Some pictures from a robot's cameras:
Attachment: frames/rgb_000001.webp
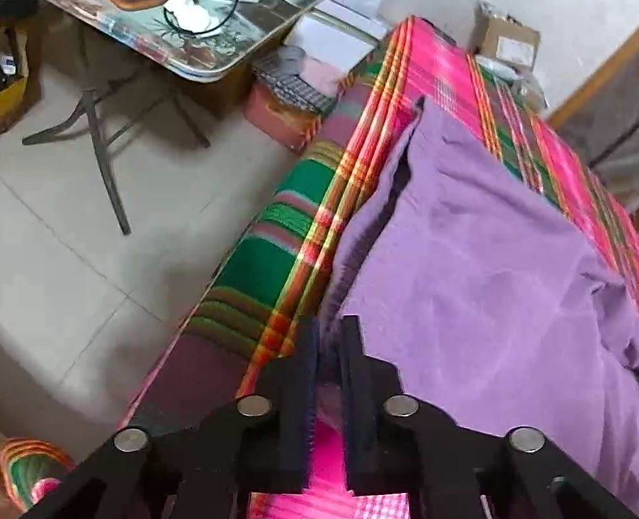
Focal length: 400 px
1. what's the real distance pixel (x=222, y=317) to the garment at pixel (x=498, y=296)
16.1 centimetres
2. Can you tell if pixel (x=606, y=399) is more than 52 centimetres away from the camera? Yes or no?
No
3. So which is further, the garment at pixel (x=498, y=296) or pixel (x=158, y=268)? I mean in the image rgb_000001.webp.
Pixel (x=158, y=268)
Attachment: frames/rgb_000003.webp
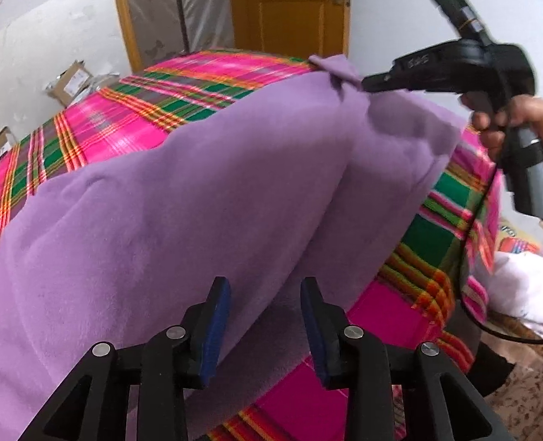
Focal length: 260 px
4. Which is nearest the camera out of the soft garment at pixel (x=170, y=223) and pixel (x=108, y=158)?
The soft garment at pixel (x=170, y=223)
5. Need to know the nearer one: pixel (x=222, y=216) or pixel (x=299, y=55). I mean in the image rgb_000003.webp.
Pixel (x=222, y=216)
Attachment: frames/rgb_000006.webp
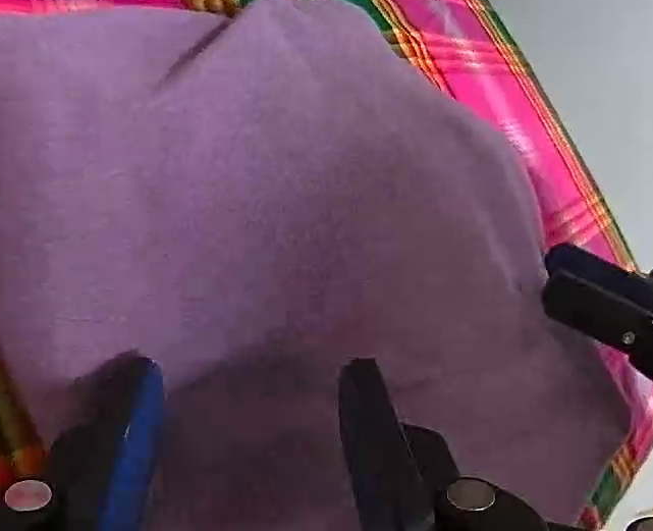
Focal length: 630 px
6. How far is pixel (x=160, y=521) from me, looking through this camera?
13.2 centimetres
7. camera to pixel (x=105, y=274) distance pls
13.4 centimetres
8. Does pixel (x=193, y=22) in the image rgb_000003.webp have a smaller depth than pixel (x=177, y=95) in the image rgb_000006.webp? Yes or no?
No
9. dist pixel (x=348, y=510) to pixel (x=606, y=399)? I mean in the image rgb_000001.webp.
26.0 centimetres
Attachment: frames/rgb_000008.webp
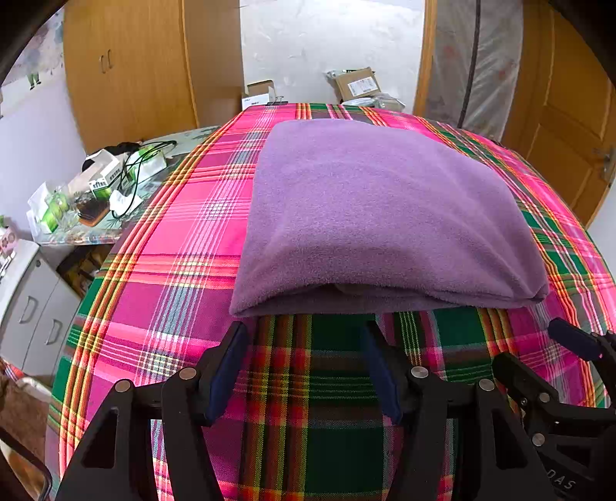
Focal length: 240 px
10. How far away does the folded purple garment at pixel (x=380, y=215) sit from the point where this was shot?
11.4 centimetres
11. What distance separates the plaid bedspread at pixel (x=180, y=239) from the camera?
17.5 centimetres
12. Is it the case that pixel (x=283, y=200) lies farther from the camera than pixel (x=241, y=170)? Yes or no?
No
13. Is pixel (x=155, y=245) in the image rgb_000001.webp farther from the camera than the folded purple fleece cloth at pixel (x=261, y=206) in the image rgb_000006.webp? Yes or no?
Yes
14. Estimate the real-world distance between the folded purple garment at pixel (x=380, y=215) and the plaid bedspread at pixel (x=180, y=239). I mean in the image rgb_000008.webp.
15.4 centimetres
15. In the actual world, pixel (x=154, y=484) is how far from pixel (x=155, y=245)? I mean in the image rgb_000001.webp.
94.0 centimetres
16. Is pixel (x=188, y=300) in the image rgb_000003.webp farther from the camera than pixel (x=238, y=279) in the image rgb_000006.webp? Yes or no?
No
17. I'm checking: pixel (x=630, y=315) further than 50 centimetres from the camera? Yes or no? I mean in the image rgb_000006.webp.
No
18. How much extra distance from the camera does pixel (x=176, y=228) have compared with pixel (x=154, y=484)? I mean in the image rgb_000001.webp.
91.1 centimetres
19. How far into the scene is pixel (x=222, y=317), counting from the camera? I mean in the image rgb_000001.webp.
17.5 centimetres
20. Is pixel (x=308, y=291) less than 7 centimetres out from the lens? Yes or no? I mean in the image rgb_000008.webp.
No
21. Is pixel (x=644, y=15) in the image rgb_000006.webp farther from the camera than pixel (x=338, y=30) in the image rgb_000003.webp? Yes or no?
Yes
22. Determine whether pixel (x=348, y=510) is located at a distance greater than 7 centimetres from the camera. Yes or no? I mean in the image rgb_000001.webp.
Yes
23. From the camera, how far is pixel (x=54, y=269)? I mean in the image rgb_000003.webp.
10.6 centimetres
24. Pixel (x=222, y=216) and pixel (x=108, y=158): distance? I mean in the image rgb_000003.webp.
19.6 centimetres
